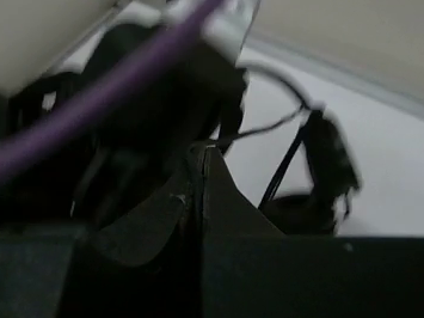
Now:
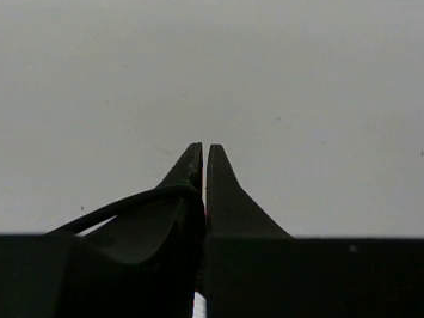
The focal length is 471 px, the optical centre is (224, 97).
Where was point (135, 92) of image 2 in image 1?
[292, 177]
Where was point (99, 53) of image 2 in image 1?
[271, 139]
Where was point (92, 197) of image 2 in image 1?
hidden
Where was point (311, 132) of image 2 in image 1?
hidden
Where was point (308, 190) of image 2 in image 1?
hidden
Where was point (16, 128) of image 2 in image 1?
hidden
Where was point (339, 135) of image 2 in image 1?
out of view
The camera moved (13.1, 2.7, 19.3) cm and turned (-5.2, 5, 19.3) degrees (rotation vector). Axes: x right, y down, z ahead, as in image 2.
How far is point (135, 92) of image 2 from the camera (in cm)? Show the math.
Same point in image 1: (292, 177)
Lens distortion: small
Without the rotation = (292, 177) rotated by (5.2, -5, -19.3) degrees = (266, 114)
Shift in x = 266 - 135 = 131 px
Pixels from centre = 266 - 224 = 42 px
Depth = (focal length · move right - pixels from centre · move ahead) / shift = (471 · 13.1 - 42 · 19.3) / 131 = (6170.1 - 810.6) / 131 = 5359.5 / 131 = 40.9 cm
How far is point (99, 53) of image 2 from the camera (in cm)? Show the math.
Same point in image 1: (271, 139)
Lens distortion: small
Without the rotation = (271, 139) rotated by (5.2, -5, -19.3) degrees = (234, 86)
Shift in x = 234 - 99 = 135 px
Pixels from centre = 234 - 224 = 10 px
Depth = (focal length · move right - pixels from centre · move ahead) / shift = (471 · 13.1 - 10 · 19.3) / 135 = (6170.1 - 193) / 135 = 5977.1 / 135 = 44.3 cm
